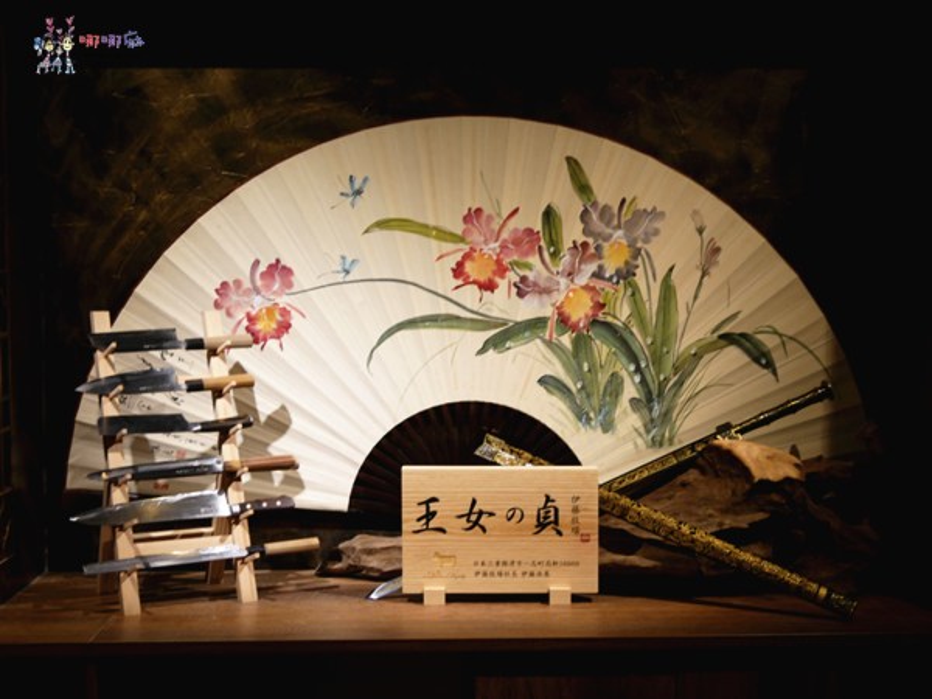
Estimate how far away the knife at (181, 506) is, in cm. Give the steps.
Edge pixels: (70, 517), (293, 499)
Actual span parallel to the image plane ≈ 36.9 cm
Apparent span = √((293 − 70)² + (517 − 499)²) = 224 px
Focal length ≈ 1400 px
Distance from the camera = focal length × actual span / apparent span = 1400 × 36.9 / 224 = 230.6 cm
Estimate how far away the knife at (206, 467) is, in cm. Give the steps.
Edge pixels: (87, 475), (298, 461)
Actual span parallel to the image plane ≈ 35.3 cm
Apparent span = √((298 − 87)² + (475 − 461)²) = 211 px
Distance from the camera = focal length × actual span / apparent span = 1400 × 35.3 / 211 = 234.2 cm
